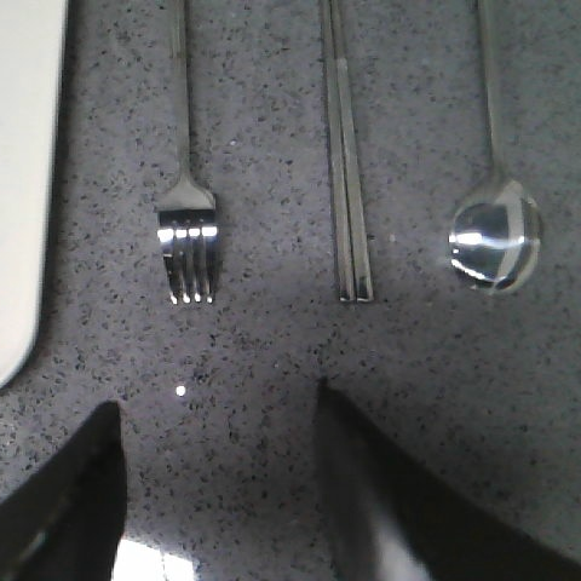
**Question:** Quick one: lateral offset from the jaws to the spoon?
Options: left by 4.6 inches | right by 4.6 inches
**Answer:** right by 4.6 inches

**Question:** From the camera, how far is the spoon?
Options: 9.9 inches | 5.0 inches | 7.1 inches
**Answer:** 9.9 inches

